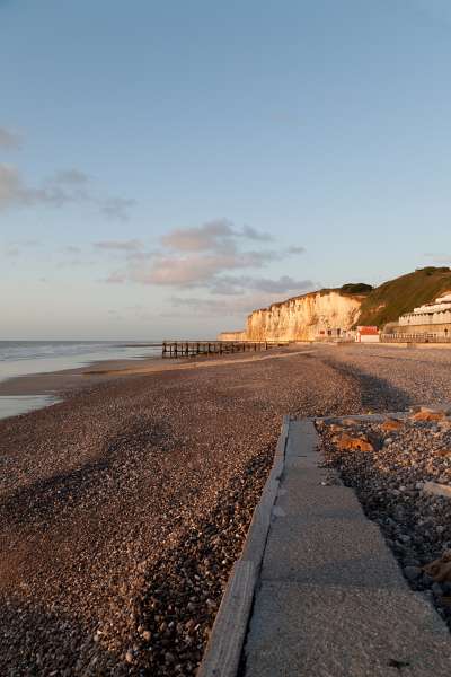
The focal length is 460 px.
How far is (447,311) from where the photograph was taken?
184 ft

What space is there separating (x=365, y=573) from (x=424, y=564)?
0.70m

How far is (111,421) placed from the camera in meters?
13.1

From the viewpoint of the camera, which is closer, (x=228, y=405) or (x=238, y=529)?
(x=238, y=529)

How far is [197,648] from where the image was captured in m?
2.95

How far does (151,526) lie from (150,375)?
1062 inches

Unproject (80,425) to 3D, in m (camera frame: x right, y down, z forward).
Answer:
(-4.14, 2.49, 13.03)

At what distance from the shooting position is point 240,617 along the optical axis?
2.87m

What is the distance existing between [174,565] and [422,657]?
2.23 m

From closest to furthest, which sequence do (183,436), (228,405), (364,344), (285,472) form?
(285,472) → (183,436) → (228,405) → (364,344)

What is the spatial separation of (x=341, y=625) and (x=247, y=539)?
53.5 inches

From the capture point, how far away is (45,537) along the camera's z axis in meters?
5.67

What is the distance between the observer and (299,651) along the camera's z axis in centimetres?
256

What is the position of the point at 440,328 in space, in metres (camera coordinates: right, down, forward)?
(24.97, -1.11, 53.06)

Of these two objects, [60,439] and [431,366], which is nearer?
[60,439]

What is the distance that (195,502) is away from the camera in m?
5.91

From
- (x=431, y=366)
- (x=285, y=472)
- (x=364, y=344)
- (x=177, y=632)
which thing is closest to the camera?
(x=177, y=632)

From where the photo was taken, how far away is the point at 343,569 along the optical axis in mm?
3498

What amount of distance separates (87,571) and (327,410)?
27.2 ft

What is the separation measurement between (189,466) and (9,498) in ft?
9.46

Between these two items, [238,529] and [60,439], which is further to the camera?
[60,439]

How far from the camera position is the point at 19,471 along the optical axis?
8.78 metres

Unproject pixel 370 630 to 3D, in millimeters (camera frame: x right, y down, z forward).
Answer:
(860, 1730, 2709)
